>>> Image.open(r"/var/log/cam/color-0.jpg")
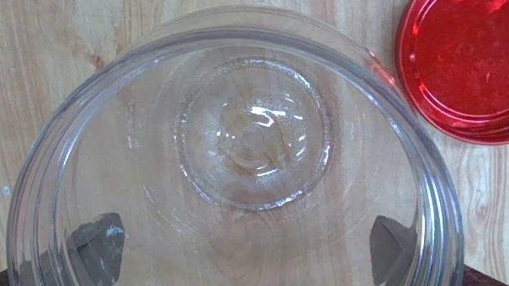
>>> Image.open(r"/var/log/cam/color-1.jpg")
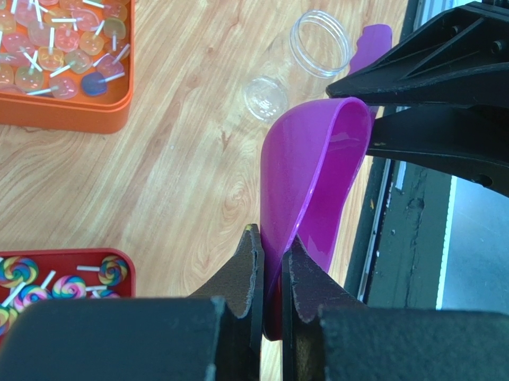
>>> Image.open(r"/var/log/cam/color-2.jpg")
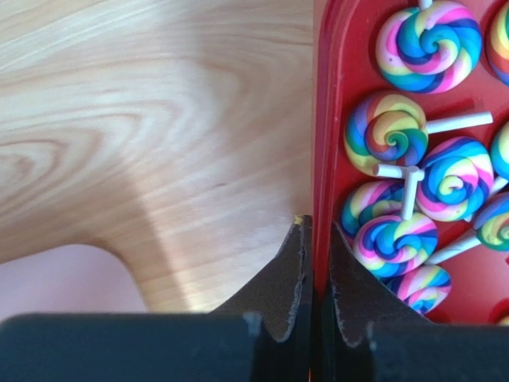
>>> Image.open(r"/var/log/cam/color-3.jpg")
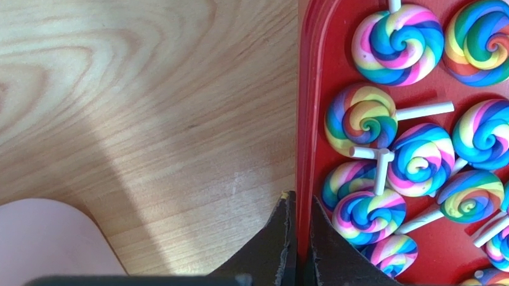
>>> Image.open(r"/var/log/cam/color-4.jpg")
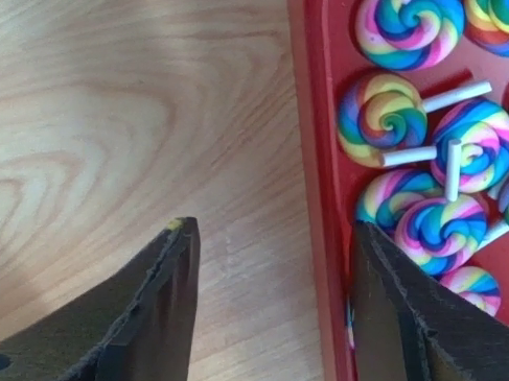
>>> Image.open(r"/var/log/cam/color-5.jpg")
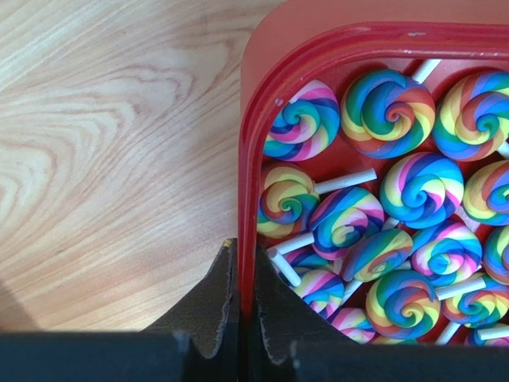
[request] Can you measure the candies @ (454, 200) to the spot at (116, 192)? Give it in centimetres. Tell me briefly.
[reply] 13.9 cm or so.
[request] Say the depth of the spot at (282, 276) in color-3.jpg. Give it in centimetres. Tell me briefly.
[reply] Roughly 7.6 cm from the viewpoint.
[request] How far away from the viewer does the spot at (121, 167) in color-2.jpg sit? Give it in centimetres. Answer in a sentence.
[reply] The spot at (121, 167) in color-2.jpg sits about 21.9 cm away.
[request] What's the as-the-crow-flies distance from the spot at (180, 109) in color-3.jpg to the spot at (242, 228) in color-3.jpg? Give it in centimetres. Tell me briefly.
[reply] Around 6.2 cm, point to point.
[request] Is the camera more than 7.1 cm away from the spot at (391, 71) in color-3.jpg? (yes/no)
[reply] Yes
